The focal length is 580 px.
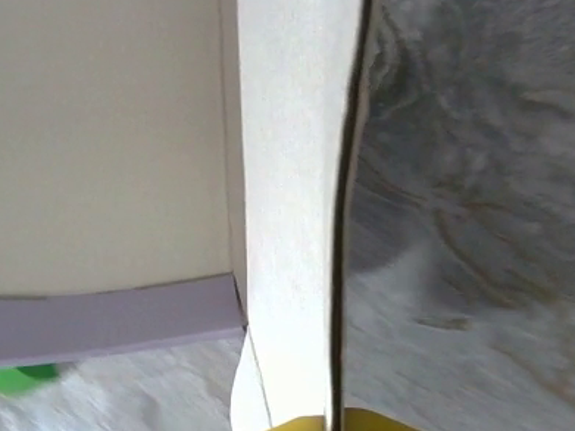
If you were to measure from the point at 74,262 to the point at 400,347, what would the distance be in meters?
0.153

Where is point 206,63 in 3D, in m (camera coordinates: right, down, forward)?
(-0.033, -0.063, 0.241)

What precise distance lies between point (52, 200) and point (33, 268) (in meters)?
0.035

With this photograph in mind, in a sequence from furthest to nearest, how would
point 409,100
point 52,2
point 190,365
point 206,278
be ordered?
point 190,365, point 206,278, point 409,100, point 52,2

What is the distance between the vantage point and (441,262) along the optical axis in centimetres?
24.9

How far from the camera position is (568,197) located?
22.6 centimetres

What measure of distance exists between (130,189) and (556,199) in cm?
18.2

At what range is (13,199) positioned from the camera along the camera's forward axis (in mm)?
251

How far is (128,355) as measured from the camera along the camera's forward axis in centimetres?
33.0

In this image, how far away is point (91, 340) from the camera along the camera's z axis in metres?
0.259

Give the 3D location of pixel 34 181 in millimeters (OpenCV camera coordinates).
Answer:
(-107, -14, 250)

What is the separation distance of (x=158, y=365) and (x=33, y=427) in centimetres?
10.9

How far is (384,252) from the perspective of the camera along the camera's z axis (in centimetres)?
26.2

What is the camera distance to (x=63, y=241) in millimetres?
263

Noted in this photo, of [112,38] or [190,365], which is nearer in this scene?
[112,38]

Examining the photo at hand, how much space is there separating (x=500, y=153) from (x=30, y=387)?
297 mm

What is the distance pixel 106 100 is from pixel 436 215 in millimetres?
148

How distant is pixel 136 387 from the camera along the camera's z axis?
327mm

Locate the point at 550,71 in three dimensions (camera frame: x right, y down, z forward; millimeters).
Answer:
(109, -60, 232)

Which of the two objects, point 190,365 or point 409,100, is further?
point 190,365

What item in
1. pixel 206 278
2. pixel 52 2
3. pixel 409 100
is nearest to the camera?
pixel 52 2

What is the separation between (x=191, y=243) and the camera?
275 mm

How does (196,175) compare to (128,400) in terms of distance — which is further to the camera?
(128,400)
